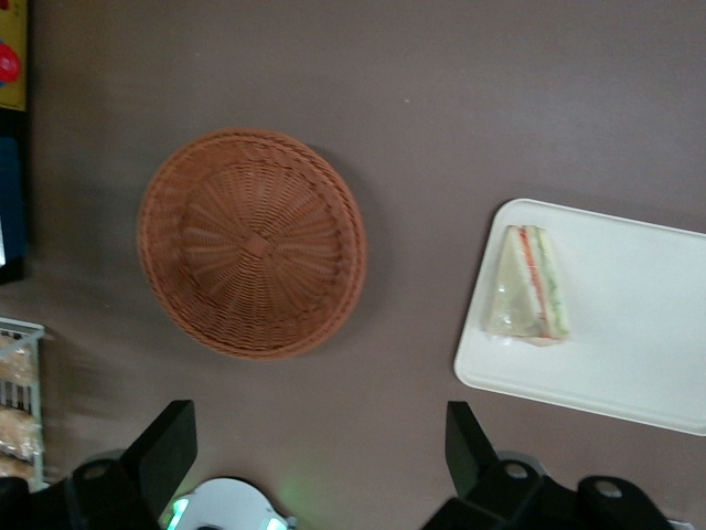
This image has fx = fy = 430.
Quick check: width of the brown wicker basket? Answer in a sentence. It's about 0.290 metres across.
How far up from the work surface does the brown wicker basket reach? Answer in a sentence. I'd say 0.056 metres.
